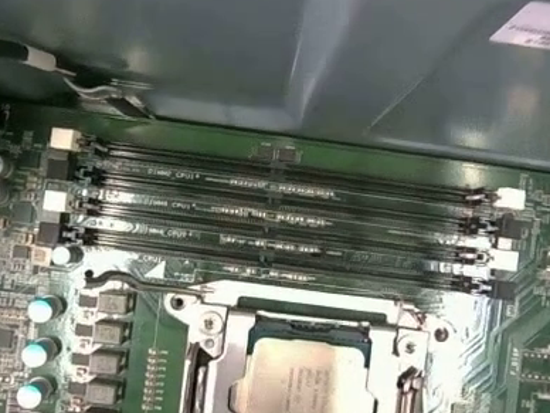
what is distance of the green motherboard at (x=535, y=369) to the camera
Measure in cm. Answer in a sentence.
The camera is separated from the green motherboard at (x=535, y=369) by 20.0 centimetres.

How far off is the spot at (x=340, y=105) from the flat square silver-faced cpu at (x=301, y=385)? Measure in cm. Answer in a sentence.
Going straight from the flat square silver-faced cpu at (x=301, y=385) to the spot at (x=340, y=105) covers 9.4 centimetres.

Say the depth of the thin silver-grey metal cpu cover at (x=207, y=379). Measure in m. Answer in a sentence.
From the lens, the thin silver-grey metal cpu cover at (x=207, y=379) is about 0.189 metres away.

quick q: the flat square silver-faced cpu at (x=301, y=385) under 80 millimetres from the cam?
no

